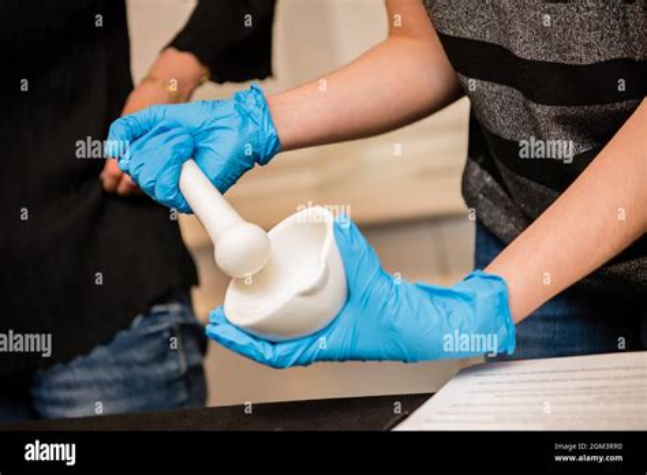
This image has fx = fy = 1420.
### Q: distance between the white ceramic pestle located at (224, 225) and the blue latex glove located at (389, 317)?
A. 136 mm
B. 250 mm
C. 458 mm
A

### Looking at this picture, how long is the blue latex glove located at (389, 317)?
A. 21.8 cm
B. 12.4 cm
A

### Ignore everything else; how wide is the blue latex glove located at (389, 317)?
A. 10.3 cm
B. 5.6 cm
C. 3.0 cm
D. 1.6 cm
A

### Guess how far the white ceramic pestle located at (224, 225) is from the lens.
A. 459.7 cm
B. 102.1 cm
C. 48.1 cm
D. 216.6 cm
B

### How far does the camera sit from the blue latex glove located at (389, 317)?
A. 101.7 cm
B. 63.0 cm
A

